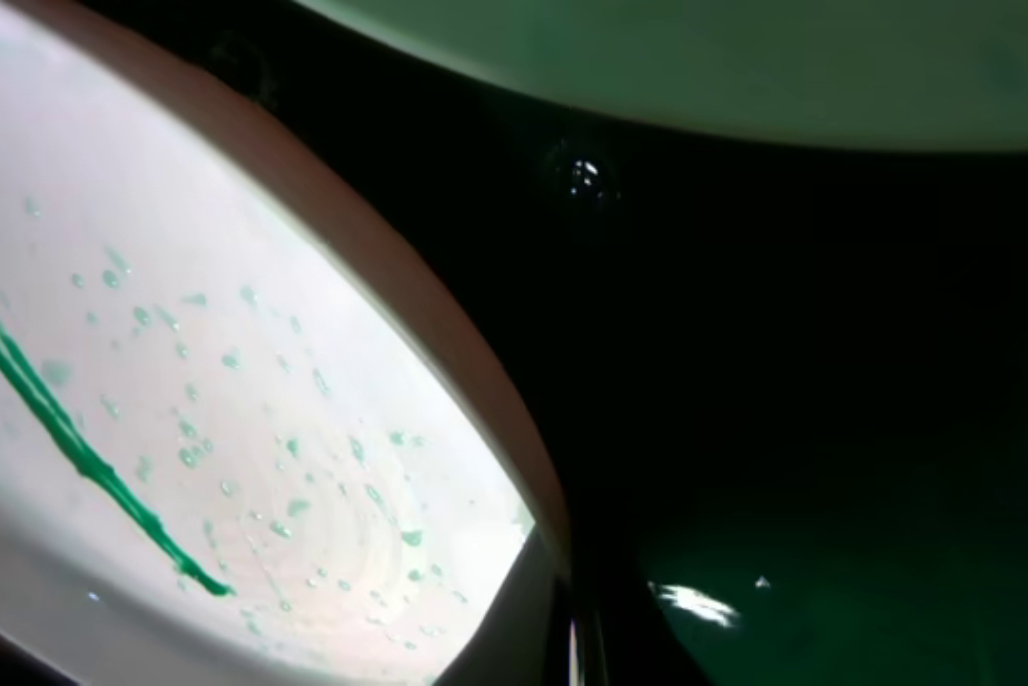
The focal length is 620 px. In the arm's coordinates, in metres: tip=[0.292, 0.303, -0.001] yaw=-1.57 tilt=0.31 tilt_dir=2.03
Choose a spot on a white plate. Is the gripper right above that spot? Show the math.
White plate: pixel (189, 420)
Spot straight below the gripper: (578, 527)
Offset right in the picture ≈ -0.076 m
Offset up in the picture ≈ 0.005 m
Picture right, in the arm's axes = (cos(yaw), sin(yaw)) = (cos(-1.57), sin(-1.57)) = (0.001, -1.000)
Picture up, in the arm's axes = (-sin(yaw), cos(yaw)) = (1.000, 0.001)
Move = offset right × picture right + offset up × picture up = -0.076 × (0.001, -1.000) + 0.005 × (1.000, 0.001) = (0.005, 0.076) m
Goal = tip + move = (0.292, 0.303) + (0.005, 0.076) = (0.297, 0.379) m
Length of the move = √(0.005² + 0.076²) = 0.076 m
Lined up (within 0.02 m)? 0.076 ≥ 0.02, so no
